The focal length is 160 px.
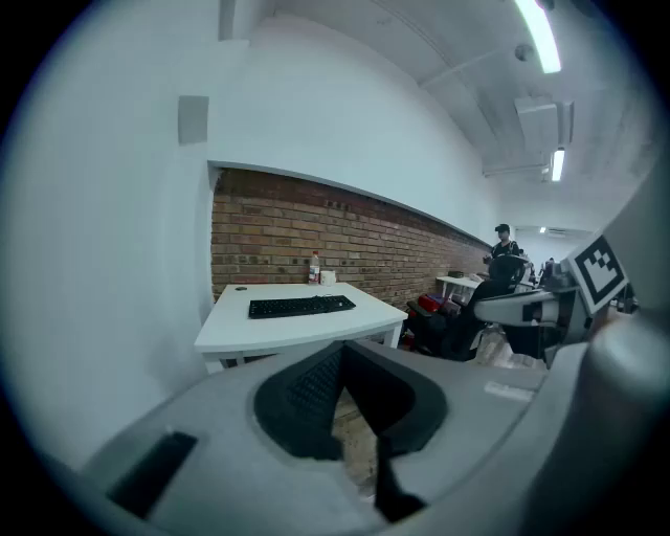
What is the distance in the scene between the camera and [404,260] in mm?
1491

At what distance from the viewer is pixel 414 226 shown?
1486 millimetres

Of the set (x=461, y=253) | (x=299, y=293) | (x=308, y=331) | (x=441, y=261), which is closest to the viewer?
(x=308, y=331)

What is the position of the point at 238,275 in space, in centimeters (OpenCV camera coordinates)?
(-59.4, 5.6, 84.4)

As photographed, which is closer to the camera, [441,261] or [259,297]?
[259,297]

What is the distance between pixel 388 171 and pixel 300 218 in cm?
74.5

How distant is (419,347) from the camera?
1071mm

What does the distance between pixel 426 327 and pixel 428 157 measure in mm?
1568

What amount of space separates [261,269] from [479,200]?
3357 millimetres

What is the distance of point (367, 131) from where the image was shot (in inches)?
36.18

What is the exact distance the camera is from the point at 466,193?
1.762m

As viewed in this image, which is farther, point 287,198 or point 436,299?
point 436,299

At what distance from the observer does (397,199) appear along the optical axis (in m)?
1.136

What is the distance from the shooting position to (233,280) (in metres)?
0.836

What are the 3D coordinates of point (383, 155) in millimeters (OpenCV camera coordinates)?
(333, -825, 1013)

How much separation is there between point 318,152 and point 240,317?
3.049 ft

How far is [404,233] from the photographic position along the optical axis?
143.8cm

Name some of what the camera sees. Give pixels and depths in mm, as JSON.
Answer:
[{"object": "keyboard", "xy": [299, 307], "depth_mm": 609}]
